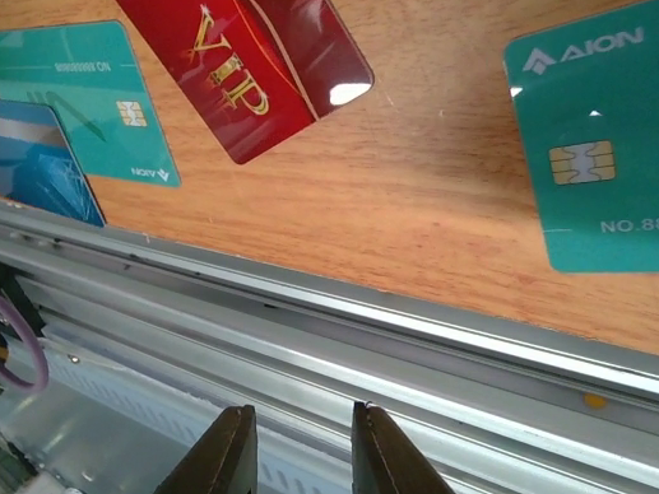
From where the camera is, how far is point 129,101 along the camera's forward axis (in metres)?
0.153

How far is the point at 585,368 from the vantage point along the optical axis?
0.153m

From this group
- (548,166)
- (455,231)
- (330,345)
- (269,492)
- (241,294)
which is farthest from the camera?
(269,492)

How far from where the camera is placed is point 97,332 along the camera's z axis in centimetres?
28.5

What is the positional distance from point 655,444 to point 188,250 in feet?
0.584

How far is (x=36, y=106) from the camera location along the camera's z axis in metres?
0.179

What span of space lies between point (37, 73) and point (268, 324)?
124mm

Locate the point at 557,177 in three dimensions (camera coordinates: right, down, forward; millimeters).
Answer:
(47, -14, 105)

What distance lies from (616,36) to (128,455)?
0.443 meters

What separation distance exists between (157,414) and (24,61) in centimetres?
21.7

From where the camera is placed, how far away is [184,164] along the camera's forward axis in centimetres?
15.9

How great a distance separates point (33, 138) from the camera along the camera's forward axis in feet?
0.636

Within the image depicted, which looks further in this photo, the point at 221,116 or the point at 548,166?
the point at 221,116

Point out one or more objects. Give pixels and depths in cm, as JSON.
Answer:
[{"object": "teal card", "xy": [623, 144], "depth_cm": 9.5}, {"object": "red VIP card", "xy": [242, 42], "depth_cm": 12.1}, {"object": "metal rail", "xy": [407, 336], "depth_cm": 18.3}]

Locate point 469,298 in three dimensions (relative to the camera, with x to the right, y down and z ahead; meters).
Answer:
(0.037, 0.014, 0.136)

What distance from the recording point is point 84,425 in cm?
42.6

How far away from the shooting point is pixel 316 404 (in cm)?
20.6

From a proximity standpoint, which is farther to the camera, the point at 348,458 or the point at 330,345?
the point at 348,458
